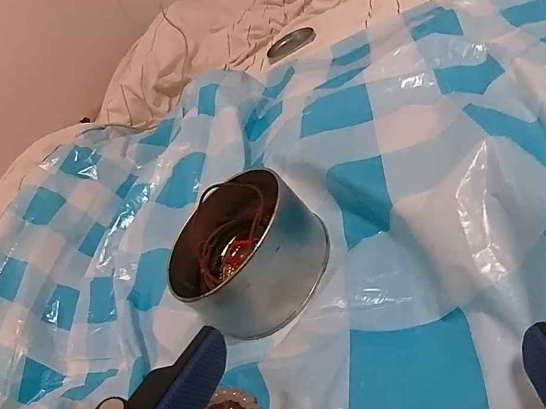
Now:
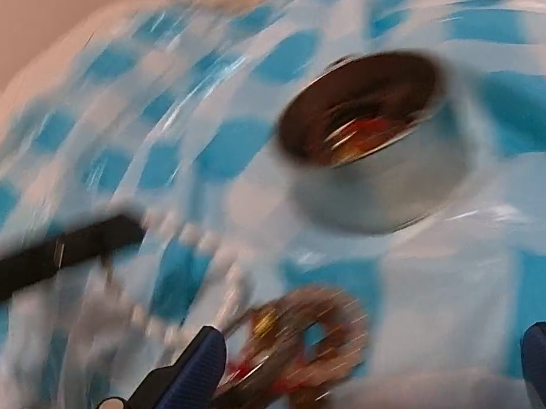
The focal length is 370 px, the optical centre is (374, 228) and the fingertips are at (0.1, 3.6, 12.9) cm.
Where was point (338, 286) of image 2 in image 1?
[236, 387]
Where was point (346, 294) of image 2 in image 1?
[241, 393]
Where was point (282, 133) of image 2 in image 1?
[175, 266]
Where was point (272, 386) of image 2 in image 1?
out of view
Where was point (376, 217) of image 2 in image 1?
[258, 323]
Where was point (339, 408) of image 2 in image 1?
out of view
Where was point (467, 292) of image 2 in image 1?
[317, 380]
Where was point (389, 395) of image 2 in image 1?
out of view
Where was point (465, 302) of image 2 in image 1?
[317, 388]
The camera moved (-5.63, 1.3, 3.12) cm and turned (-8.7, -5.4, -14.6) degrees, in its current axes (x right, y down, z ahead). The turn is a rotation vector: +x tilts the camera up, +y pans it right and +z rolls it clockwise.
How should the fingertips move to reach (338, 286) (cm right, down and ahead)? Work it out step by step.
Same point in image 1: (236, 387)
Lens distortion: too large to triangulate
Depth ≈ 16.1 cm
Right of the camera = (x - centre x) · depth / focal length = (338 - 374) · 16.1 / 370 = -1.6 cm
Down from the camera = (y - centre y) · depth / focal length = (286 - 228) · 16.1 / 370 = 2.5 cm
From the fingertips = (right, down, depth) - fingertips = (-1.6, 2.5, 16.1) - (0.1, 3.6, 12.9) = (-1.7, -1.1, 3.2) cm
If I closed now, would that point be between the fingertips? no
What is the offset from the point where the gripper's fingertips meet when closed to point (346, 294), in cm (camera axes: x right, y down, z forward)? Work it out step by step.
Same point in image 1: (241, 393)
Lens distortion: too large to triangulate
Depth ≈ 15.7 cm
Right of the camera = (x - centre x) · depth / focal length = (346 - 374) · 15.7 / 370 = -1.2 cm
Down from the camera = (y - centre y) · depth / focal length = (294 - 228) · 15.7 / 370 = 2.8 cm
From the fingertips = (right, down, depth) - fingertips = (-1.2, 2.8, 15.7) - (0.1, 3.6, 12.9) = (-1.3, -0.8, 2.8) cm
If I closed now, would that point be between the fingertips? no
